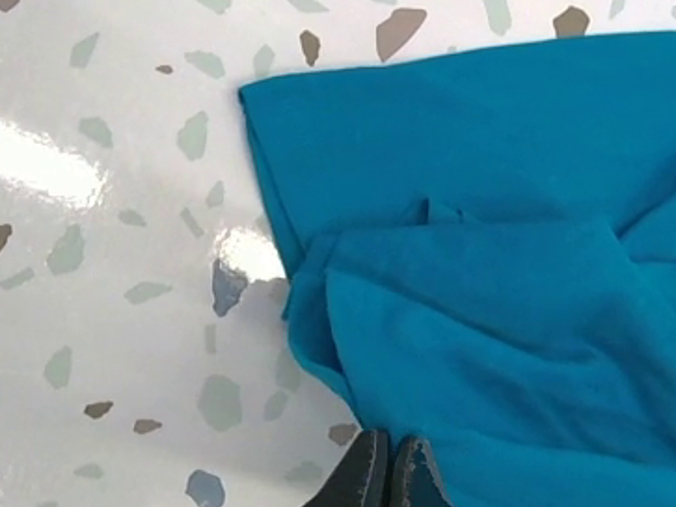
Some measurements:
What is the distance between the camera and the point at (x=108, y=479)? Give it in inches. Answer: 9.8 inches.
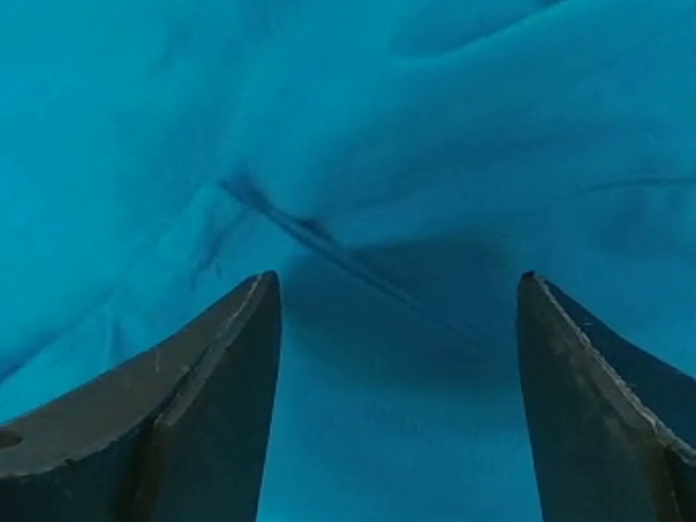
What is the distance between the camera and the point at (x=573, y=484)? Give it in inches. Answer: 4.1 inches.
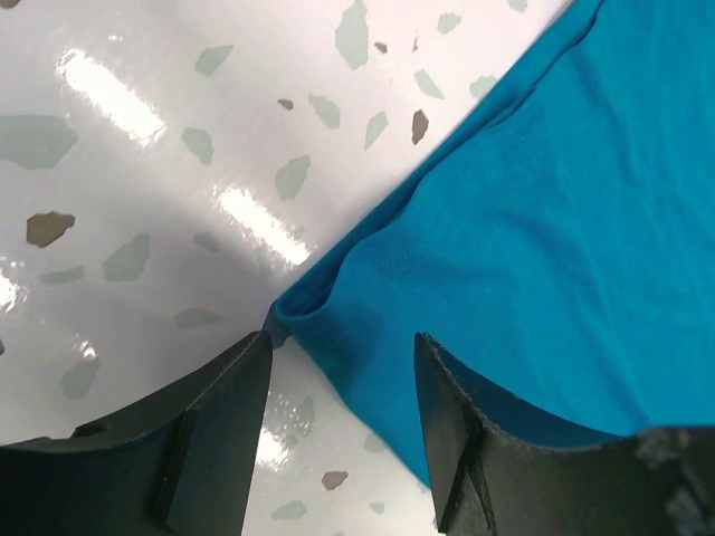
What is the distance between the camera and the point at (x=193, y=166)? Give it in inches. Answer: 5.3 inches.
